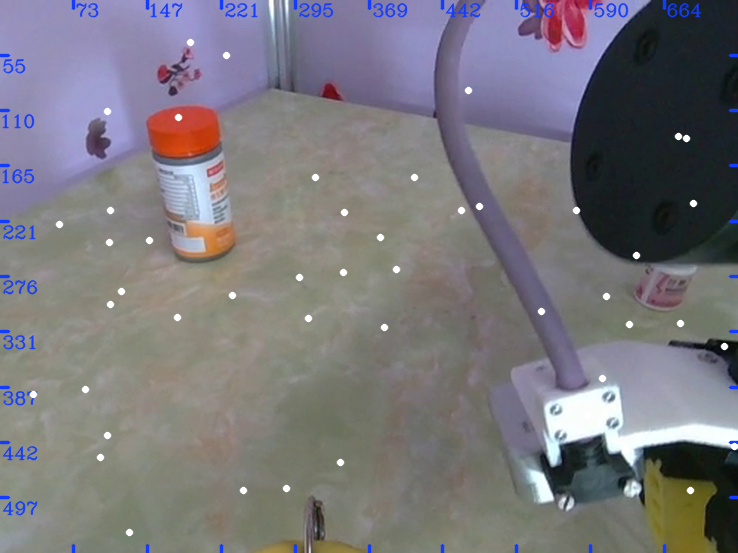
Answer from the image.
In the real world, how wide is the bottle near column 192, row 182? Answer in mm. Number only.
50
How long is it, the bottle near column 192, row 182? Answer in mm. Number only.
115
